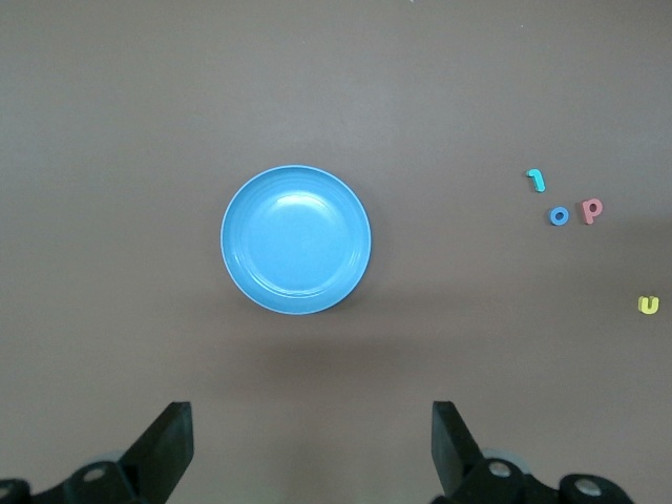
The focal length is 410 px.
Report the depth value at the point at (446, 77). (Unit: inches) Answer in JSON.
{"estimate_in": 20.9}
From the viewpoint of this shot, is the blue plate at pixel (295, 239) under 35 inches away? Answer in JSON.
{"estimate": true}
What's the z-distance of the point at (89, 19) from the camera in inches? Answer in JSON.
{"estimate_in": 20.5}
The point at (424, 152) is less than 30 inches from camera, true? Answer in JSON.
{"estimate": true}
